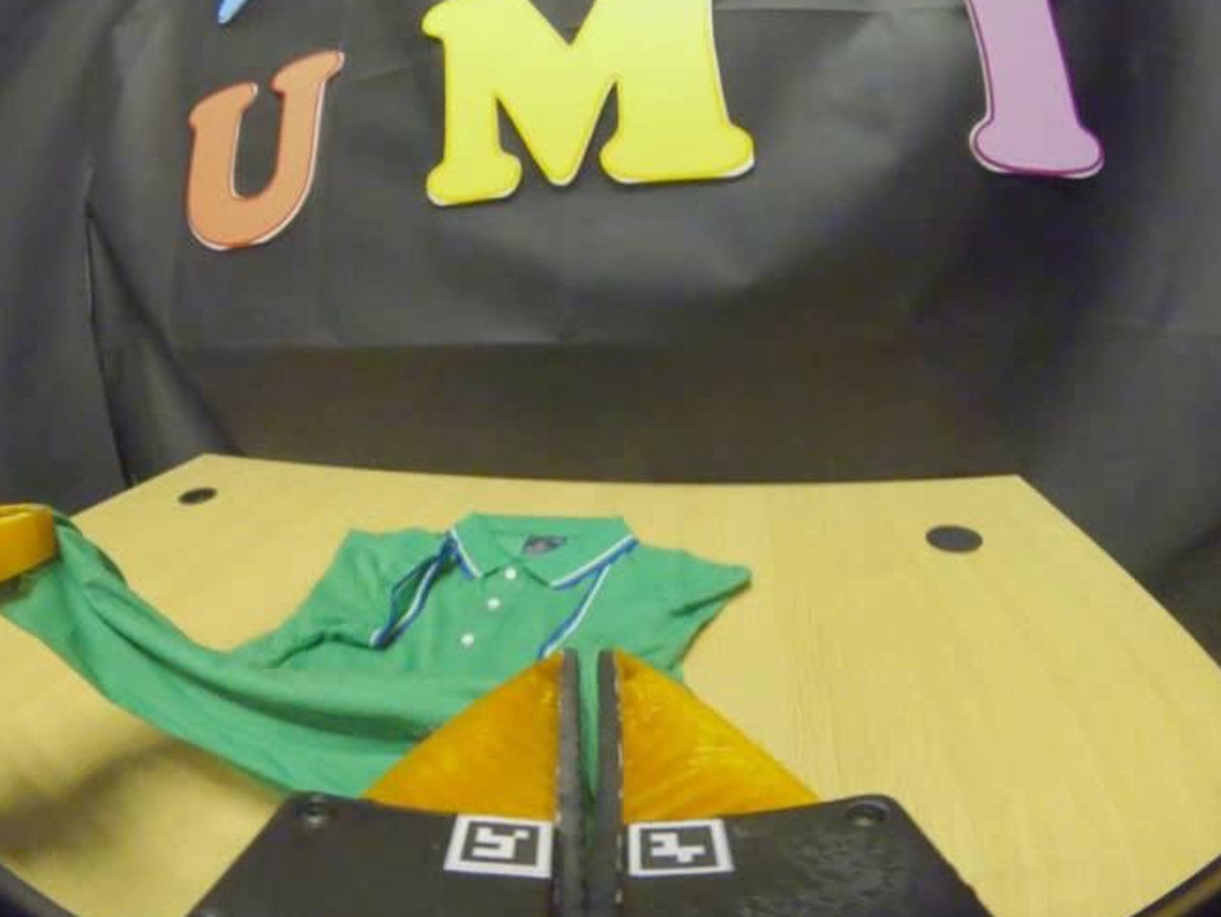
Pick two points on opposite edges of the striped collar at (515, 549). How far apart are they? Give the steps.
Physical span ≈ 14.0 cm
Endpoints: (456, 548), (620, 553)
Span in pixels = √((620 − 456)² + (553 − 548)²) = 164 px
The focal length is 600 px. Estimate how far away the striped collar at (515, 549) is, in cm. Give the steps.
Distance = focal length × physical span / span in pixels = 600 × 14.0 / 164 = 51.2 cm
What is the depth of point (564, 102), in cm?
54.5
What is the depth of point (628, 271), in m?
0.56
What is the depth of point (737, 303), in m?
0.54
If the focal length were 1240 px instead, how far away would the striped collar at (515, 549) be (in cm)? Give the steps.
Distance = focal length × physical span / span in pixels = 1240 × 14.0 / 164 = 105.9 cm
